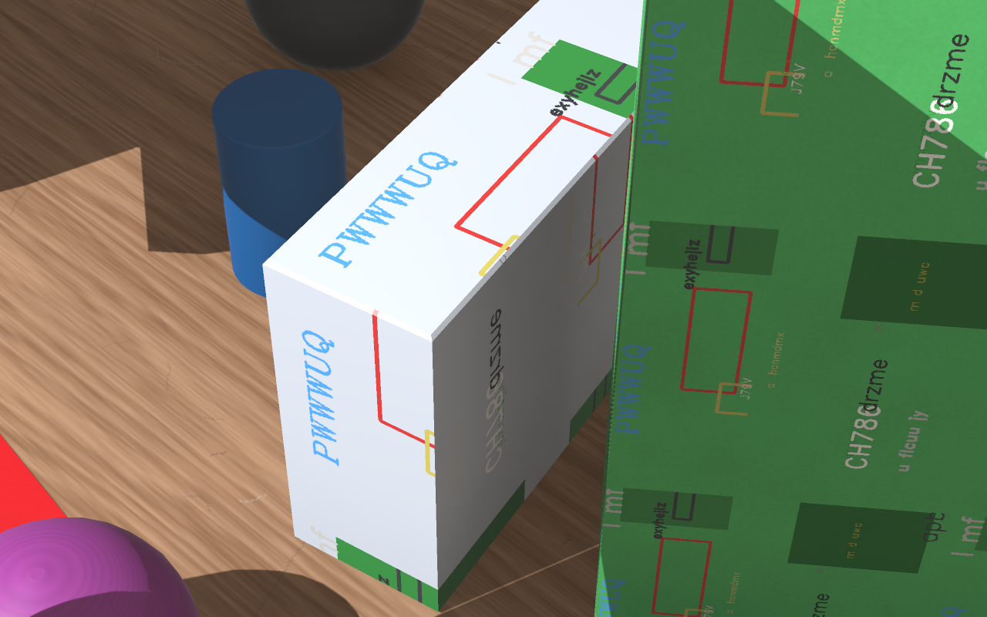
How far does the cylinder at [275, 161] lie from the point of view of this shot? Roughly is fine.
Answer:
approx. 425mm
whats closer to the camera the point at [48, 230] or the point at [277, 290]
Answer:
the point at [277, 290]
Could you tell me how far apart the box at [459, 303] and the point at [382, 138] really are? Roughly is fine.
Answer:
approx. 186mm
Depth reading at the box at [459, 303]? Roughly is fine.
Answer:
approx. 332mm
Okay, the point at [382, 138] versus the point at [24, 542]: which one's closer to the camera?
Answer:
the point at [24, 542]
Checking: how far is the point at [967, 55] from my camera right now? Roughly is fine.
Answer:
approx. 264mm
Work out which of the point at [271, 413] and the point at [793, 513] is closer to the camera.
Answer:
the point at [793, 513]
